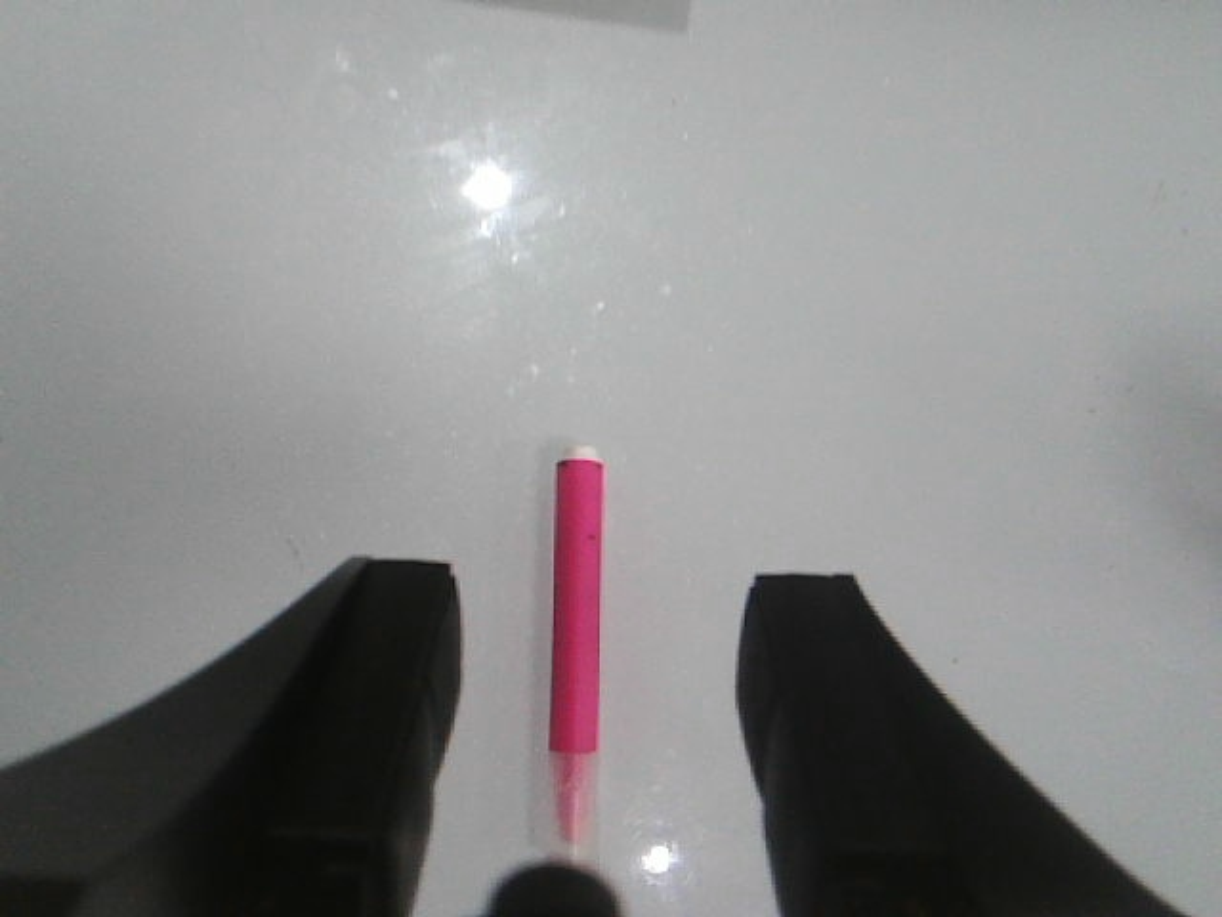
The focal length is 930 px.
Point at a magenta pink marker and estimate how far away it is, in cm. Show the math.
Pixel: (579, 476)
Endpoints: (572, 849), (579, 448)
Apparent span = √((579 − 572)² + (849 − 448)²) = 401 px
True span ≈ 12.7 cm
Depth = focal length × true span / apparent span = 930 × 12.7 / 401 = 29.5 cm
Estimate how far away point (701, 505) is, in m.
0.32
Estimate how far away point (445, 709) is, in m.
0.11
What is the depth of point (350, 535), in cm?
31.4
